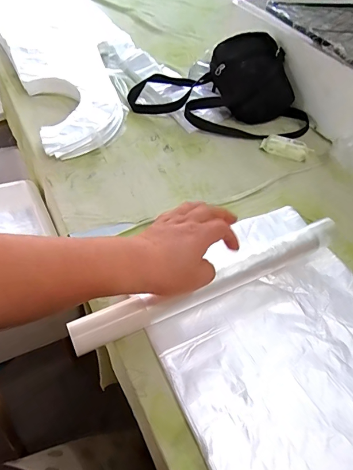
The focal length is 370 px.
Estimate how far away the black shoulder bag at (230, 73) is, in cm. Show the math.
Edge pixels: (126, 96), (294, 96)
True size ~ 36.3 cm
Apparent size = 294 - 126 = 168 px
Depth = focal length * true size / apparent size = 370 * 36.3 / 168 = 79.9 cm
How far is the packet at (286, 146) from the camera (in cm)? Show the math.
Edge pixels: (264, 138), (313, 152)
True size ~ 10.1 cm
Apparent size = sqrt((313 - 264)**2 + (152 - 138)**2) = 51 px
Depth = focal length * true size / apparent size = 370 * 10.1 / 51 = 73.3 cm
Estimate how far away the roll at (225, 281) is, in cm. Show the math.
Edge pixels: (71, 341), (334, 227)
True size ~ 38.0 cm
Apparent size = sqrt((334 - 71)**2 + (341 - 227)**2) = 287 px
Depth = focal length * true size / apparent size = 370 * 38.0 / 287 = 49.0 cm
